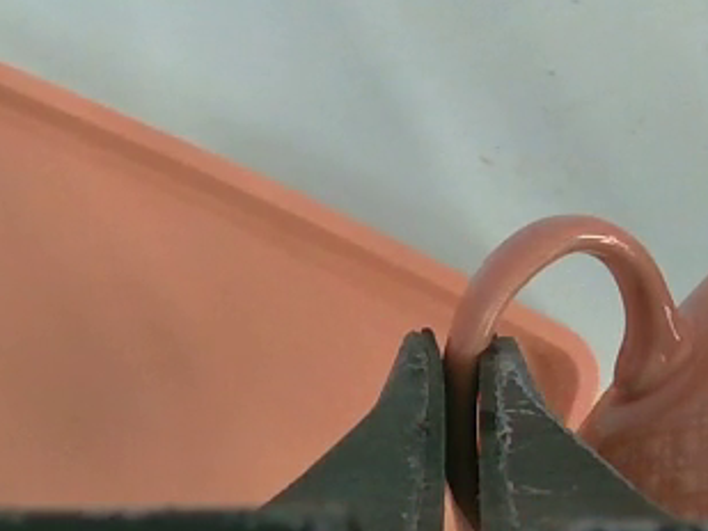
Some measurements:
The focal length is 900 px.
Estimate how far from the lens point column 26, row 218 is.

349mm.

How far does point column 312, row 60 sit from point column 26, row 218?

124mm.

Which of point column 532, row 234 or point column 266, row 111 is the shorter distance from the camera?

Point column 532, row 234.

